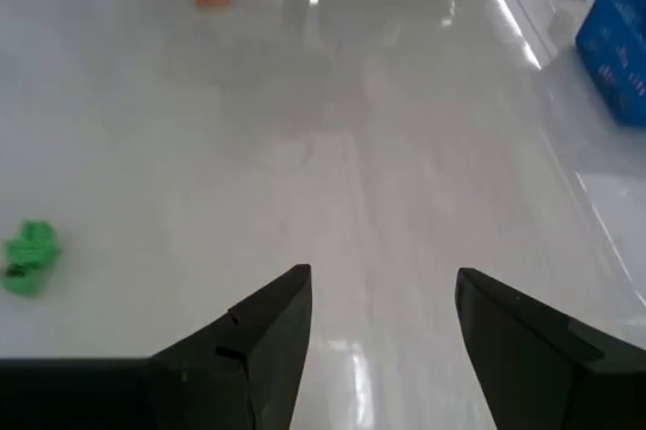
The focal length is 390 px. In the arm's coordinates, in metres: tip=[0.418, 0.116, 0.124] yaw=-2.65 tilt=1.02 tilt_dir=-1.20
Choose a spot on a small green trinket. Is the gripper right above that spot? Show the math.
Small green trinket: pixel (31, 250)
Where the gripper would land: (327, 379)
Offset right in the picture ≈ -0.147 m
Offset up in the picture ≈ 0.047 m
Picture right, in the arm's axes = (cos(yaw), sin(yaw)) = (cos(-2.65), sin(-2.65)) = (-0.882, -0.472)
Picture up, in the arm's axes = (-sin(yaw), cos(yaw)) = (0.472, -0.882)
Move = offset right · picture right + offset up · picture up = -0.147 · (-0.882, -0.472) + 0.047 · (0.472, -0.882) = (0.152, 0.028) m
Target = tip + move = (0.418, 0.116) + (0.152, 0.028) = (0.570, 0.144) m
Length of the move = √(0.152² + 0.028²) = 0.155 m
Lined up (within 0.02 m)? 0.155 ≥ 0.02, so no
